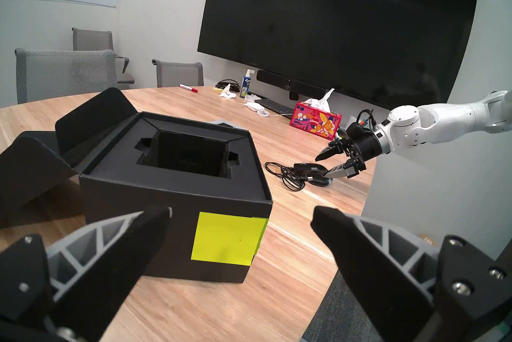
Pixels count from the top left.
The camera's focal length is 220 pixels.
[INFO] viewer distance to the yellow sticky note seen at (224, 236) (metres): 0.26
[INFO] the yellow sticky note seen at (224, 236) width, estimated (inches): 3
